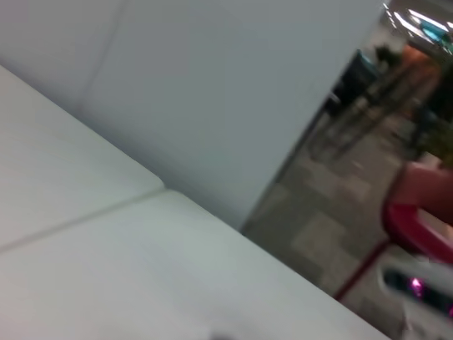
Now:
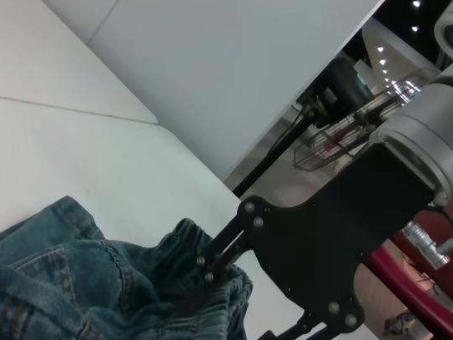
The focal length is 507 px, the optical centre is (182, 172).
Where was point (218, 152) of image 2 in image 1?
[233, 200]
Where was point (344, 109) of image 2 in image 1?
[354, 92]
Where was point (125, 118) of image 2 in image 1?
[129, 200]
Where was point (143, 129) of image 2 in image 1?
[150, 205]
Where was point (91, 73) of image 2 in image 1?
[85, 154]
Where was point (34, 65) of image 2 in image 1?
[23, 179]
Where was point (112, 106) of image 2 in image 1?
[112, 191]
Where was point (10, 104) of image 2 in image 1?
[2, 257]
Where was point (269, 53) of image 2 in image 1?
[266, 91]
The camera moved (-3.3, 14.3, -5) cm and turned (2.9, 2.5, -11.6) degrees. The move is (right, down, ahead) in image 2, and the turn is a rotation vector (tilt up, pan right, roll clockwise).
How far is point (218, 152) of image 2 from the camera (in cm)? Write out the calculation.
Same point in image 1: (233, 200)
Lens distortion: small
Without the rotation = (233, 200) rotated by (-2.9, -2.5, 11.6) degrees = (202, 233)
Disparity in y = 233 - 152 = 81 px
Pixels from centre = 233 - 172 = 61 px
Depth = (focal length * move down - pixels from centre * move ahead) / disparity = (507 * 14.3 - 61 * (-5)) / 81 = (7250.1 - (-305)) / 81 = 7555.1 / 81 = 93.3 cm
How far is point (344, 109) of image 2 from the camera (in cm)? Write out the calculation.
Same point in image 1: (354, 92)
Lens distortion: small
Without the rotation = (354, 92) rotated by (-2.9, -2.5, 11.6) degrees = (339, 152)
Disparity in y = 152 - 109 = 43 px
Pixels from centre = 152 - 172 = -20 px
Depth = (focal length * move down - pixels from centre * move ahead) / disparity = (507 * 14.3 - (-20) * (-5)) / 43 = (7250.1 - 100) / 43 = 7150.1 / 43 = 166.3 cm
